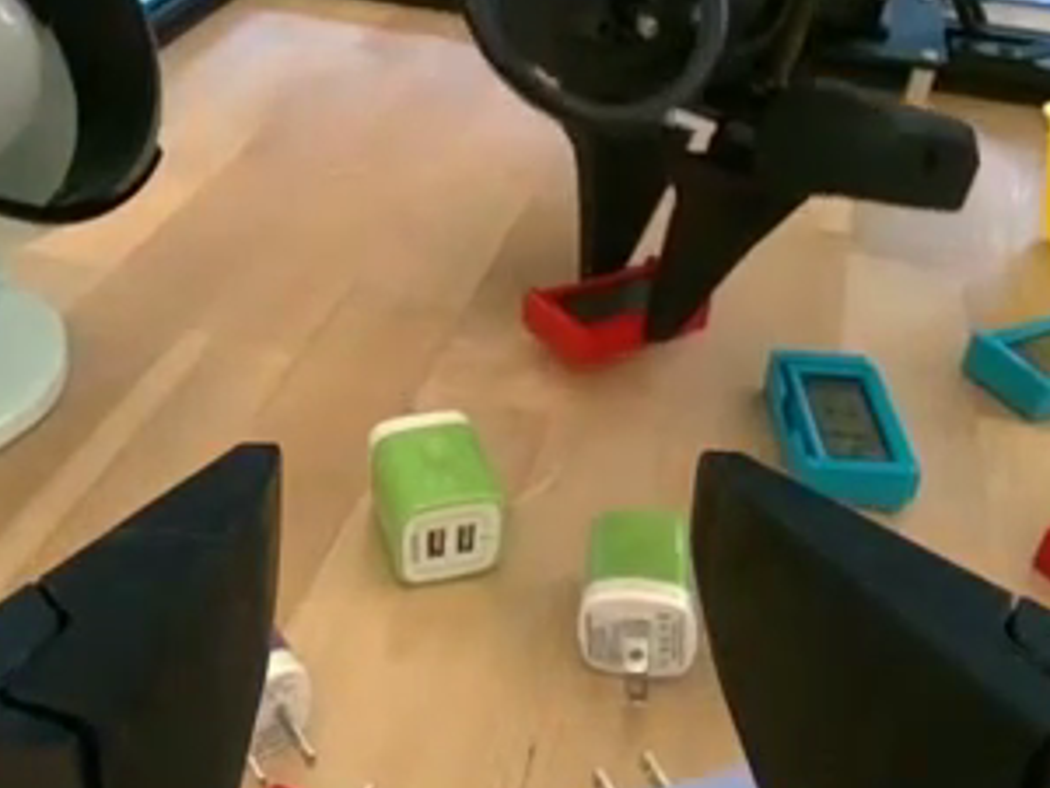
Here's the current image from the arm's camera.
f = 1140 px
the green chargers width (real):
0.036 m
lens-to-green chargers distance:
0.317 m
